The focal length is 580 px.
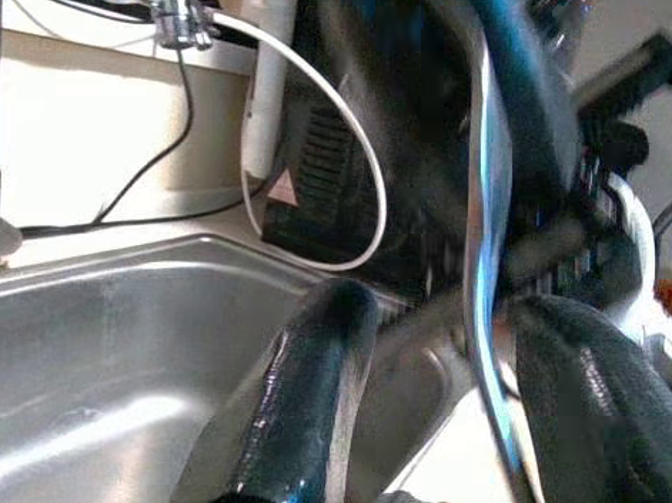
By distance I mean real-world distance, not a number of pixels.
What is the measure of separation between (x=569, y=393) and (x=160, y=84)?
70.6cm

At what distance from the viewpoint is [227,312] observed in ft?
2.128

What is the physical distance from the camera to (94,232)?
654mm

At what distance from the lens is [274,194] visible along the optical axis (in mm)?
703

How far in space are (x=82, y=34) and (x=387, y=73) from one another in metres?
0.522

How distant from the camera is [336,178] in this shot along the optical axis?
2.171 feet

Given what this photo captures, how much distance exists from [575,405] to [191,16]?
388mm

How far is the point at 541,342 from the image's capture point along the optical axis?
8.5 cm

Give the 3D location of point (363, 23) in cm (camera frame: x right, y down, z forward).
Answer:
(0.6, -4.9, 12.4)

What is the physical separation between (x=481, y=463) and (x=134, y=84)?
21.55 inches

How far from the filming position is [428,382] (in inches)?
19.69

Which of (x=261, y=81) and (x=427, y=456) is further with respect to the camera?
(x=261, y=81)

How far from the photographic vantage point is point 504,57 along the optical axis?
107 mm

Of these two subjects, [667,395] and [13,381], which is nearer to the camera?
[667,395]

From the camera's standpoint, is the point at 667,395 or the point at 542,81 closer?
the point at 667,395

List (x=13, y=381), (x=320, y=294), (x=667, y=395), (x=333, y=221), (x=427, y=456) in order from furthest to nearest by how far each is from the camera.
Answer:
(x=333, y=221) > (x=13, y=381) > (x=427, y=456) > (x=320, y=294) > (x=667, y=395)

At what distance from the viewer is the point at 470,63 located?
0.109 m

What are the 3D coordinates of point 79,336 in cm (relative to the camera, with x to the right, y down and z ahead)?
(-24.4, 8.2, 56.7)

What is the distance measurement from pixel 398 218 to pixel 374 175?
60mm

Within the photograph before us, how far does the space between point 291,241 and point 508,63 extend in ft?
1.984

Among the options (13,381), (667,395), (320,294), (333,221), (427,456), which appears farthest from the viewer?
(333,221)

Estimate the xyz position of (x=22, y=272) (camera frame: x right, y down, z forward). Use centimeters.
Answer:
(-27.7, 1.9, 53.1)

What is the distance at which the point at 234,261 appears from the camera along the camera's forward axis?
0.669 meters
